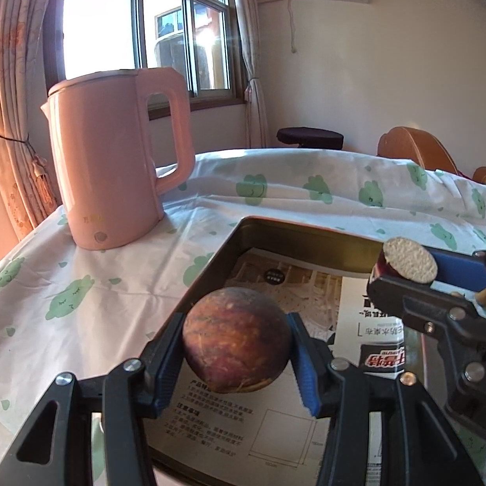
Input: In a depth visualization where nearer surfaces are drawn brighter, which would appear brighter, the round reddish-brown fruit at (237, 337) or the pink kettle at (110, 187)?
Output: The round reddish-brown fruit
Input: From the camera's angle, does the pink kettle at (110, 187) head right if it's pushed at the round reddish-brown fruit at (237, 337)?
Output: Yes
Input: Pulling the pink kettle at (110, 187) toward the side edge of the photo it's farthest from: left or right?
Output: Right
Input: To make 'the round reddish-brown fruit at (237, 337) is ___ the camera than the pink kettle at (110, 187)' false, which would you put in the blank, farther from or closer to?
Output: Farther from
